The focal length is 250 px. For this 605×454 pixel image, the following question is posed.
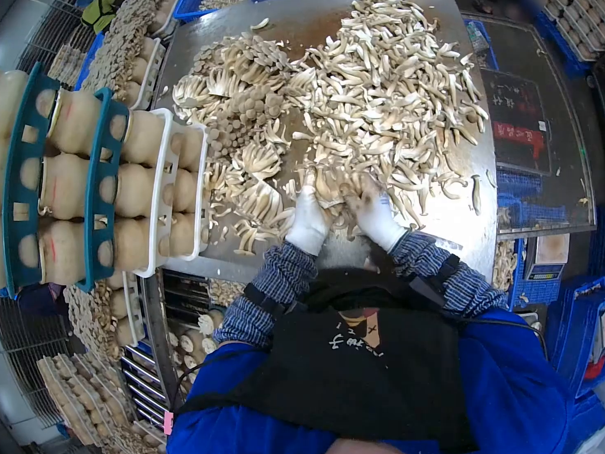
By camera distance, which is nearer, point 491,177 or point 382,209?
point 382,209

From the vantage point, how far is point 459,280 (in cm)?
34.5

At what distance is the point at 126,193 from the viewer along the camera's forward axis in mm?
453

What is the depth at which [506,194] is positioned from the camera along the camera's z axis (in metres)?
0.799

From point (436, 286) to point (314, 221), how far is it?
0.783 feet

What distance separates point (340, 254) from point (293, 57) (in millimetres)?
658

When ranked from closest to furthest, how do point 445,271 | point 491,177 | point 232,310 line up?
point 445,271 → point 232,310 → point 491,177

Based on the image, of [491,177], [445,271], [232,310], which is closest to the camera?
[445,271]

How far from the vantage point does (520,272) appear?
857 mm

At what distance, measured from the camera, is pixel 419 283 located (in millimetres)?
364

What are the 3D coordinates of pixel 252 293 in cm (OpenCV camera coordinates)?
(-8.8, 11.6, 42.4)

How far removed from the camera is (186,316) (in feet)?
5.460

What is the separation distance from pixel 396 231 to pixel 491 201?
381mm

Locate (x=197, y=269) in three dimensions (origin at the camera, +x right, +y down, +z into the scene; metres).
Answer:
(-0.362, 0.149, 0.804)

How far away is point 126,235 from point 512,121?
3.998ft

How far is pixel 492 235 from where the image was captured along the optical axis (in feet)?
1.799

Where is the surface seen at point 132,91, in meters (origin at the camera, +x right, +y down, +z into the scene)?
(-0.784, -0.606, 0.823)

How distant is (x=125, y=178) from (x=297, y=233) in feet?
1.319

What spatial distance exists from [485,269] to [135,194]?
3.013 ft

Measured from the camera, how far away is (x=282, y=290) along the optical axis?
0.412 metres

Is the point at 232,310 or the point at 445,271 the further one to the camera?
the point at 232,310

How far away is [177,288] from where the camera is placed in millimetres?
1568
